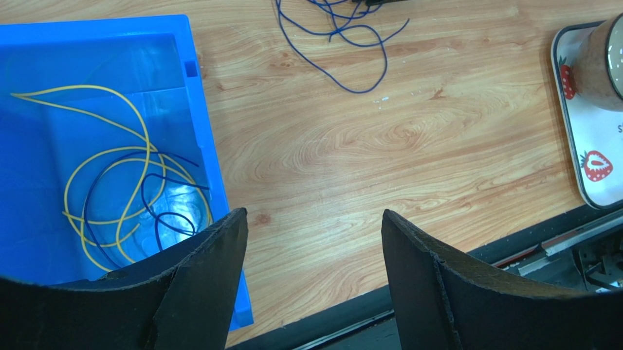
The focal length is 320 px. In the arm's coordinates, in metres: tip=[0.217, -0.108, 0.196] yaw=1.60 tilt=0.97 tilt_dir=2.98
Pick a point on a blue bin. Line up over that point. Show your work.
Blue bin: at (128, 55)
Spot straight below the gripper: (265, 207)
Offset right in the picture ≈ -0.110 m
Offset up in the picture ≈ 0.108 m
Picture right, in the arm's axes = (cos(yaw), sin(yaw)) = (cos(1.60), sin(1.60)) = (-0.029, 1.000)
Picture up, in the arm's axes = (-sin(yaw), cos(yaw)) = (-1.000, -0.029)
Move = offset right × picture right + offset up × picture up = -0.110 × (-0.029, 1.000) + 0.108 × (-1.000, -0.029) = (-0.105, -0.113) m
Goal = tip + move = (0.217, -0.108) + (-0.105, -0.113) = (0.112, -0.221) m
Length of the move = √((-0.105)² + (-0.113)²) = 0.154 m
Lined up before the move (within 0.02 m)? 0.154 ≥ 0.02, so no
